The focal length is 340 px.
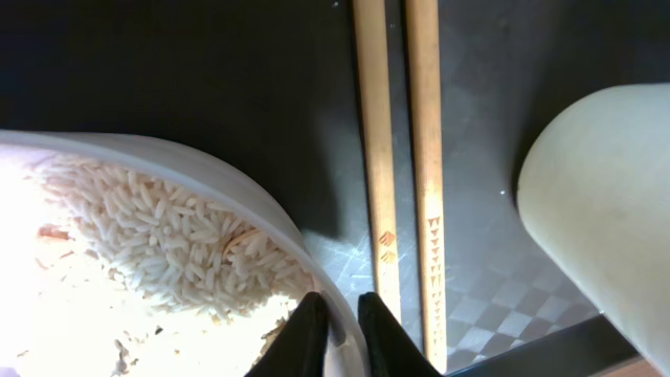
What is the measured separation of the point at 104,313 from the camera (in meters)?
0.10

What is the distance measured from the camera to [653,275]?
0.214 ft

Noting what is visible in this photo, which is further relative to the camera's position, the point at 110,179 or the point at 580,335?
the point at 580,335

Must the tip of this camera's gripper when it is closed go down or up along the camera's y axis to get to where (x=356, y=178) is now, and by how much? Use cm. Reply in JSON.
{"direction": "up", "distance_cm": 3.7}

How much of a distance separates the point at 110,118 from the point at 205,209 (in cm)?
3.3

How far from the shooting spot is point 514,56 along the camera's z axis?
0.313ft

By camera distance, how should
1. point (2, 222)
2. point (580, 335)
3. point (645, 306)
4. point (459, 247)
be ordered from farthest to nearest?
point (580, 335) → point (459, 247) → point (2, 222) → point (645, 306)

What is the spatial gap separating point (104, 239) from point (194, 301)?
0.095 feet

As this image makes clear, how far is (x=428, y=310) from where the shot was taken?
12.5cm

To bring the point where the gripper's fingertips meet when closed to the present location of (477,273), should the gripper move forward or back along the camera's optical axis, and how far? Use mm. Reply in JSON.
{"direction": "forward", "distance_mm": 30}

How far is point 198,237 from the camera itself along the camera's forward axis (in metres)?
0.09

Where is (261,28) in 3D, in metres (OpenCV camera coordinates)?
(-0.019, -0.039, 0.083)

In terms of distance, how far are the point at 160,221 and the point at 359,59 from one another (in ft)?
0.22

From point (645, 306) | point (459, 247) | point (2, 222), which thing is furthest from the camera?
point (459, 247)

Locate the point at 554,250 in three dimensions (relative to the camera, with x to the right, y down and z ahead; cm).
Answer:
(6.3, 1.8, 9.8)

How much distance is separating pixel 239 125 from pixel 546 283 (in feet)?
0.42

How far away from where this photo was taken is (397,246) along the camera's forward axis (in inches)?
4.47

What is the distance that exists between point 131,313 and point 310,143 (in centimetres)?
7.2

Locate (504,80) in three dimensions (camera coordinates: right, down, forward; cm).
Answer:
(4.8, -3.2, 9.8)

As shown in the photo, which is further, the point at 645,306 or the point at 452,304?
the point at 452,304

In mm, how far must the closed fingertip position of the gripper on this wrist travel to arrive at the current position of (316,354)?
26

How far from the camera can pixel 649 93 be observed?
88mm

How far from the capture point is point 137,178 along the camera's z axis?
0.09 meters

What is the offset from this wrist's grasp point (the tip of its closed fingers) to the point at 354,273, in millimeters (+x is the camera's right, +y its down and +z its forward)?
(7, -5, 20)

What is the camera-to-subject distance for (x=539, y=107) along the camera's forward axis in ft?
0.34

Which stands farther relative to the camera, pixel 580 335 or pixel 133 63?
pixel 580 335

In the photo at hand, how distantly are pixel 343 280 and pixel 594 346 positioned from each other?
124 mm
